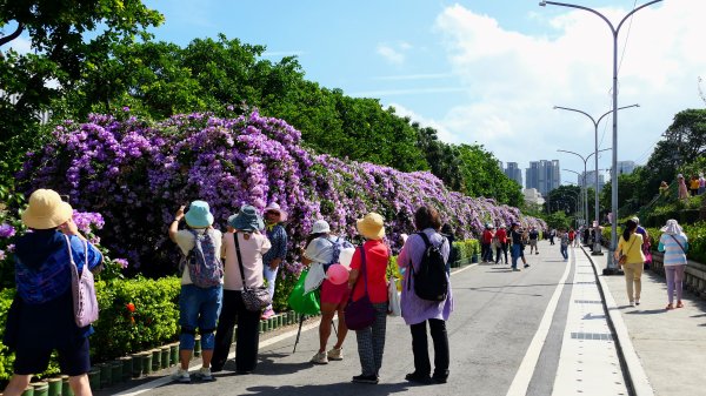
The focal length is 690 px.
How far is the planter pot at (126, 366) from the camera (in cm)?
715.2
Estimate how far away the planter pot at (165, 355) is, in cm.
780.5
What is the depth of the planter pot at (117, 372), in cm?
695.9
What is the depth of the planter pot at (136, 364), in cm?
731.1
